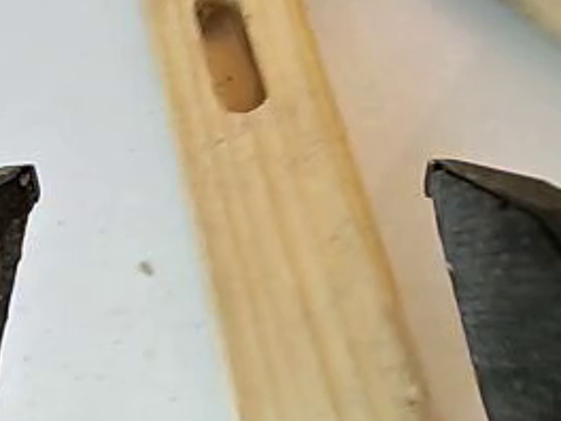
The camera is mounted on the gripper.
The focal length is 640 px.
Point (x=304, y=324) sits 12.3 cm from the camera.
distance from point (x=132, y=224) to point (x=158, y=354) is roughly 3.0 cm
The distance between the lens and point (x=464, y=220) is 9.2 cm.
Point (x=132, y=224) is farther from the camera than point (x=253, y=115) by 2.1 cm.
